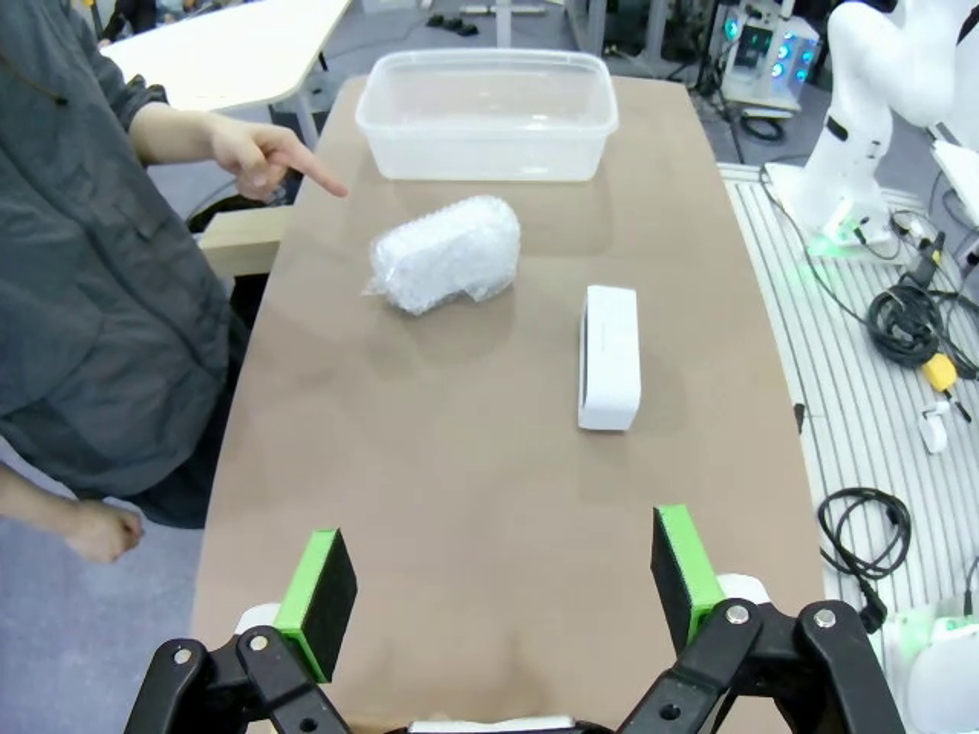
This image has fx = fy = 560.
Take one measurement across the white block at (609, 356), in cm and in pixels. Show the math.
Actual span ≈ 13.7 cm
Edges: (609, 288), (609, 430)
Span in the image = 430 − 288 = 142 px
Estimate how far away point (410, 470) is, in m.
0.512
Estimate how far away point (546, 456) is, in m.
0.518
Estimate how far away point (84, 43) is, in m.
0.402
